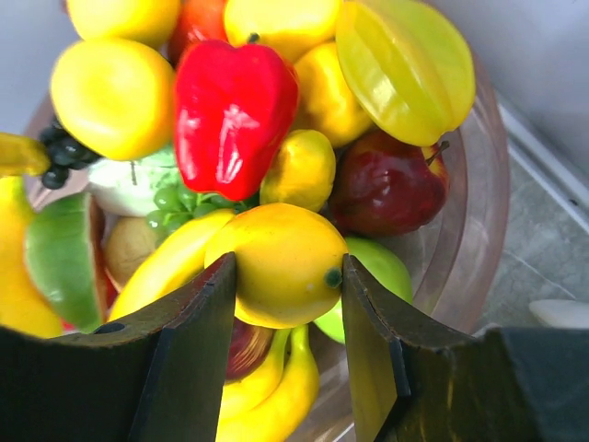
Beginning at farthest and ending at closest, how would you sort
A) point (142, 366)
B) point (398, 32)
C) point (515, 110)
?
point (515, 110) > point (398, 32) > point (142, 366)

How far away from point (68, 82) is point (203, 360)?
0.191 metres

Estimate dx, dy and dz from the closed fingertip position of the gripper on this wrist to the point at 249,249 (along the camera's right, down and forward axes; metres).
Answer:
(-0.015, -0.006, -0.004)

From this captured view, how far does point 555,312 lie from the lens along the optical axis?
261mm

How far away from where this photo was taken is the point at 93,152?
0.273 metres

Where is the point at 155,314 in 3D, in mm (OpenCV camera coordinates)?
(-35, 23, 86)

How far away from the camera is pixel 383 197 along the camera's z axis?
0.759 feet

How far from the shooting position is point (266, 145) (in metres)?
0.204

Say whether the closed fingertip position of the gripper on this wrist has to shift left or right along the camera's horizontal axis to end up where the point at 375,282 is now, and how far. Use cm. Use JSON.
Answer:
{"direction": "right", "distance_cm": 2.8}

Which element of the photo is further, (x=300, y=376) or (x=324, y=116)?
(x=300, y=376)

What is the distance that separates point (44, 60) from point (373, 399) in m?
0.356

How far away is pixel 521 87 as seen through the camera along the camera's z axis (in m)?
0.290

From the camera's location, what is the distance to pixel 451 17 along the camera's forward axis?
0.292 m

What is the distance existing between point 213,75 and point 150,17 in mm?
84

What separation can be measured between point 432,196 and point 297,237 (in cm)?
12.2

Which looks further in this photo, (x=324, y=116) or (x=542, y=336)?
(x=324, y=116)

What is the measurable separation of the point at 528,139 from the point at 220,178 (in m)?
0.270

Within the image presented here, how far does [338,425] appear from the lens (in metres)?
0.315

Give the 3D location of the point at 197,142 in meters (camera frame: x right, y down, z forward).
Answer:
(-0.057, -0.042, 0.199)

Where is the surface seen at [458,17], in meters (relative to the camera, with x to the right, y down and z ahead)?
(0.126, -0.161, 0.287)

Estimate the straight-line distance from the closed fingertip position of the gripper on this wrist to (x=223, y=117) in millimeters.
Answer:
94

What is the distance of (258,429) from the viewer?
262mm

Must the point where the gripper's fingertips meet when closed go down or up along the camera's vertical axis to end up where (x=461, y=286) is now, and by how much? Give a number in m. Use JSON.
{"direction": "down", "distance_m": 0.021}

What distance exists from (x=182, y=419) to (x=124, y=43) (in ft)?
0.697

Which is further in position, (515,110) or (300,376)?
(515,110)

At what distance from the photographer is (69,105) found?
0.206m

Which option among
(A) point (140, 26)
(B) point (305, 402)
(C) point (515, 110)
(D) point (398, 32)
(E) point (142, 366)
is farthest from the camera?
(C) point (515, 110)
